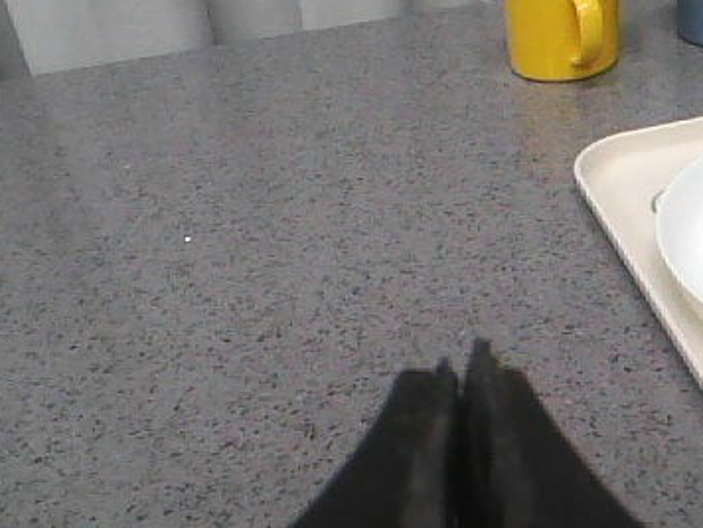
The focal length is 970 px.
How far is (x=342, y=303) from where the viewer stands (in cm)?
40.8

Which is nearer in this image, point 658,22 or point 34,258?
point 34,258

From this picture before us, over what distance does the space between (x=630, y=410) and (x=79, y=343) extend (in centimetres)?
22.9

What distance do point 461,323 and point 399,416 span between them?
0.274 m

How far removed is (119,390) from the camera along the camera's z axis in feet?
1.267

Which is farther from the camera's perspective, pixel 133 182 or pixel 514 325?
pixel 133 182

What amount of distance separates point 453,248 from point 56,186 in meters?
0.248

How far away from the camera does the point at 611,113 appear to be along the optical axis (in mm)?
520

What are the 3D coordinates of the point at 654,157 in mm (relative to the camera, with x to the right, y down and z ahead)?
(149, -52, 463)

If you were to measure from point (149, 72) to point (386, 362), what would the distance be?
1.348 feet

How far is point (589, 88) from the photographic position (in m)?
0.553

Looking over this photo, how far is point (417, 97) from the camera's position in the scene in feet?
1.921

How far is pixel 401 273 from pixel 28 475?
161mm

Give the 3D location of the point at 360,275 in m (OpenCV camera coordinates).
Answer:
(0.004, 0.005, 0.423)

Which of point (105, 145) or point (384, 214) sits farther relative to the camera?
point (105, 145)

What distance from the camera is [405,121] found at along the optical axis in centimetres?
55.7

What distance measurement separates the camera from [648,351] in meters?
0.346

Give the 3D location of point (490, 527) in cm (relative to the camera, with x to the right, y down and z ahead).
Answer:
(1.3, 2.4, 9.0)

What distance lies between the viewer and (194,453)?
0.347 metres

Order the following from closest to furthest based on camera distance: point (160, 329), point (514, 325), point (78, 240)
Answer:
point (514, 325)
point (160, 329)
point (78, 240)

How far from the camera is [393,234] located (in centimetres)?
44.9

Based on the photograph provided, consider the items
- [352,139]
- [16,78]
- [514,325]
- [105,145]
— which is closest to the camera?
[514,325]

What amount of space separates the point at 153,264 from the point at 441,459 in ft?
1.255
